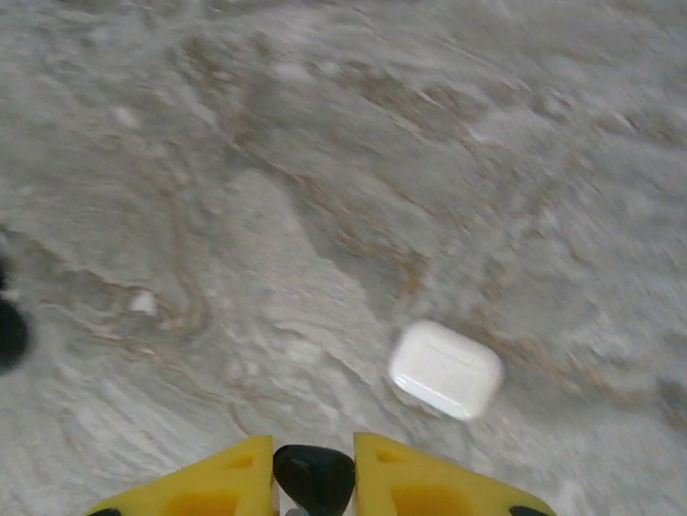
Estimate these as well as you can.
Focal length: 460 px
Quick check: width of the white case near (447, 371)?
approx. 59 mm

